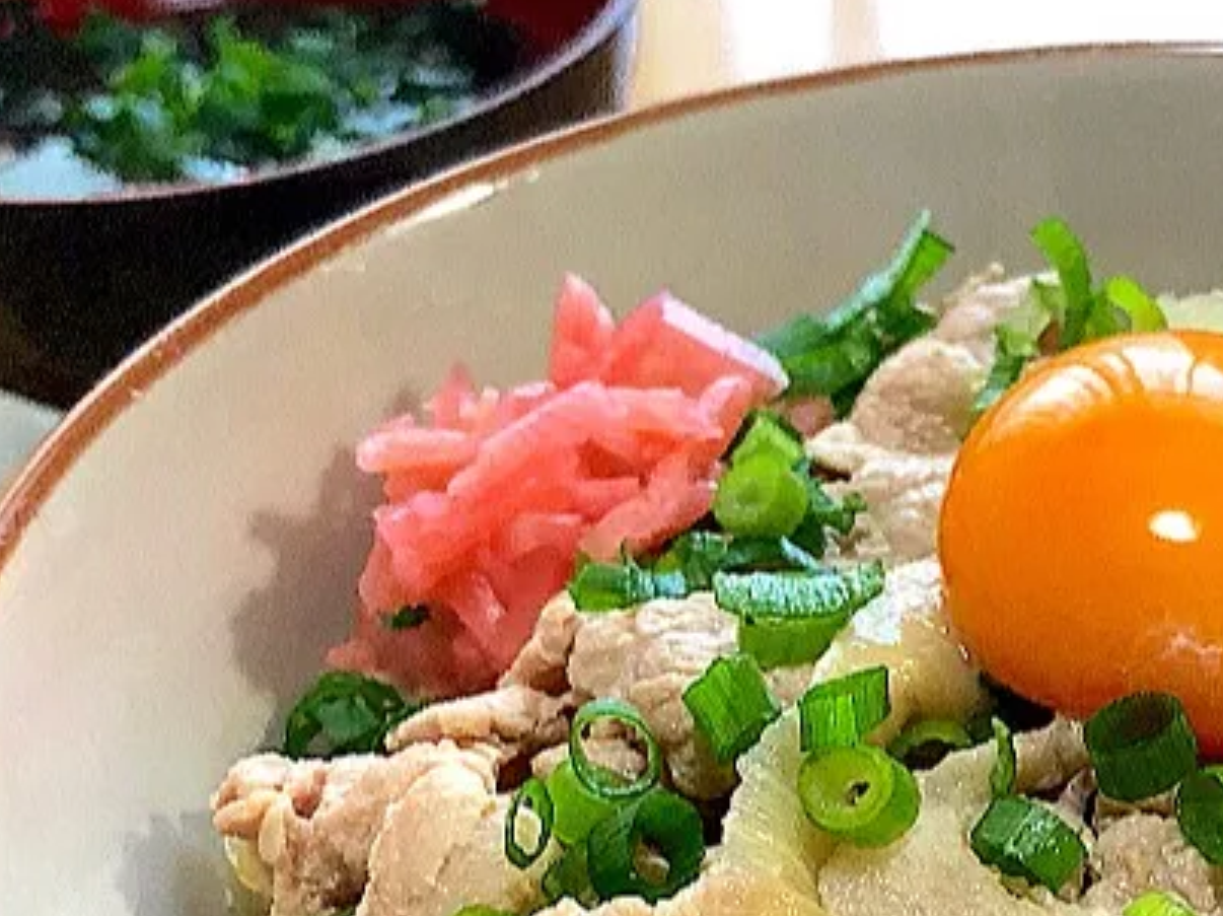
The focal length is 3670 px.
**Question:** Actual length of the shredded pink ginger, please. In millimetres, please. No need to be exact. Use a full sentence.
**Answer:** Physically, the shredded pink ginger is about 45 millimeters in length.

**Question:** Compute the norm of the vector from the shredded pink ginger at (543, 482) to the egg yolk at (1184, 527). In millimetres, please. No need to be exact. Use a full sentence.
**Answer:** Going straight from the shredded pink ginger at (543, 482) to the egg yolk at (1184, 527) covers 69 millimeters.

